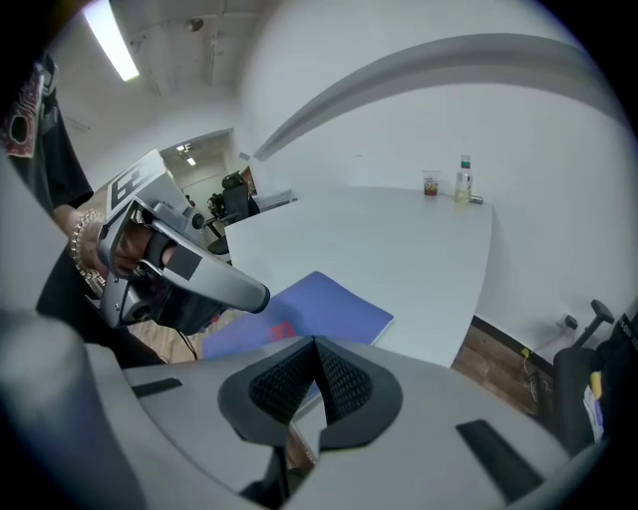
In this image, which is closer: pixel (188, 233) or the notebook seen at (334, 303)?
Pixel (188, 233) is closest.

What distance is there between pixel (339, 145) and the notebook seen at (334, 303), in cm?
The distance is about 132.3 centimeters.

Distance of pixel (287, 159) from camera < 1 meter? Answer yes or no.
no

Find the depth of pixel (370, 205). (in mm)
The camera is 584 millimeters from pixel (370, 205).

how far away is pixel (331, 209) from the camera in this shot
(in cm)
61.8 centimeters from the camera.

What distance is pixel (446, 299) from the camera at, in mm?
Around 163 millimeters.

